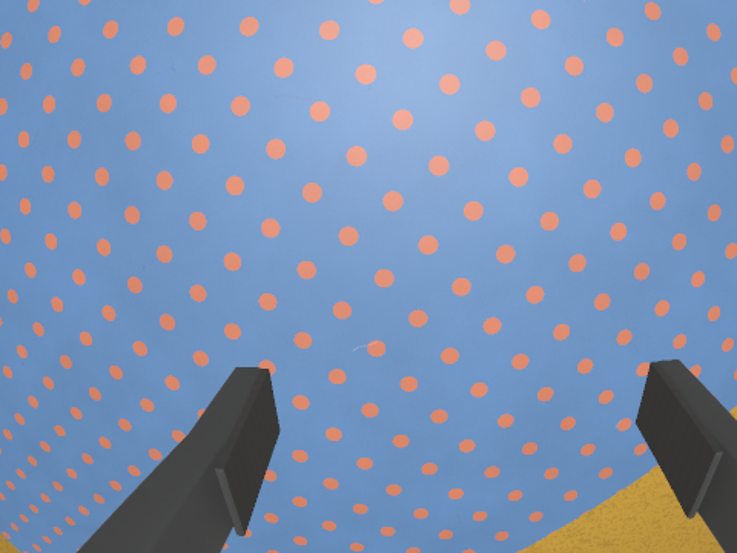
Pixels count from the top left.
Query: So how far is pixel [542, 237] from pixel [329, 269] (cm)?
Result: 8.3 cm
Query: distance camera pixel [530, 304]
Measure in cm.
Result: 19.3 cm
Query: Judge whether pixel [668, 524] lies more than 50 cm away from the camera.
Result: yes
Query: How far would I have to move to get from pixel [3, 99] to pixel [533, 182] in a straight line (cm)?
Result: 23.1 cm
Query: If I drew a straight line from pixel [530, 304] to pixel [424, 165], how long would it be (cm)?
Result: 7.0 cm
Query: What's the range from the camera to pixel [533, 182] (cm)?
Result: 17.8 cm
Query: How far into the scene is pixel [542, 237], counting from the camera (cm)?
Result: 18.4 cm
